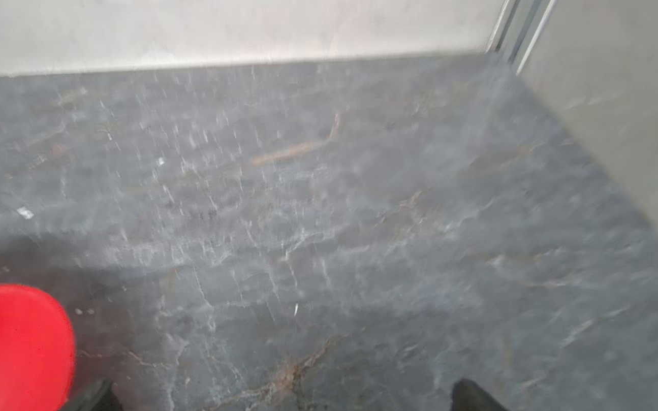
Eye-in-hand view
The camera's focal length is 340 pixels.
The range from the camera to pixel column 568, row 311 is 8.9 inches.
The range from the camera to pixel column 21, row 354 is 6.0 inches.
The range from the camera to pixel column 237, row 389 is 7.2 inches.
